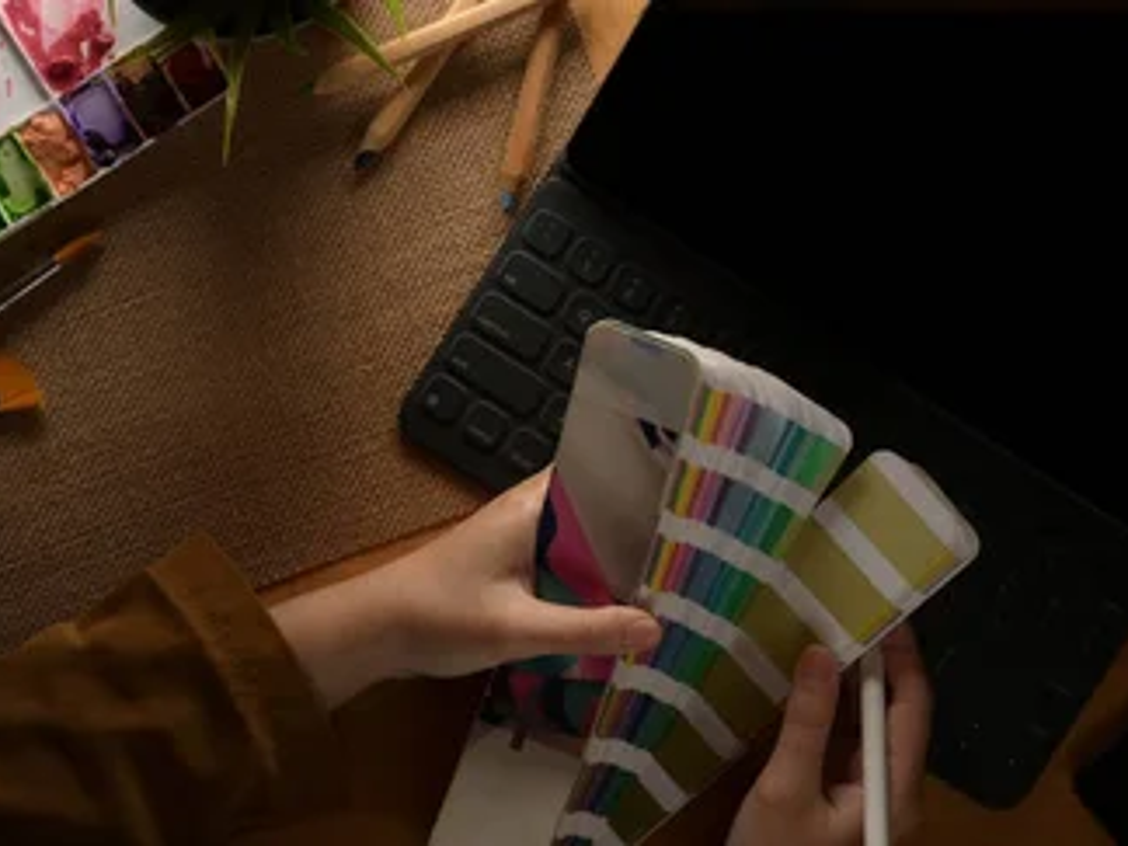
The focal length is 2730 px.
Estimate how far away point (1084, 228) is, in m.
0.880
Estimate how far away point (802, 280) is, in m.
0.940
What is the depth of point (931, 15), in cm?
85.9
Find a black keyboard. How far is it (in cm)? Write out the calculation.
Pixel: (1021, 520)
Edge pixels: (485, 276), (1112, 659)
Size in pixels = sqrt((1112 - 485)^2 + (659 - 276)^2) = 735 px
Physical size: about 25.8 cm
Depth = focal length * physical size / size in pixels = 2730 * 25.8 / 735 = 95.8 cm
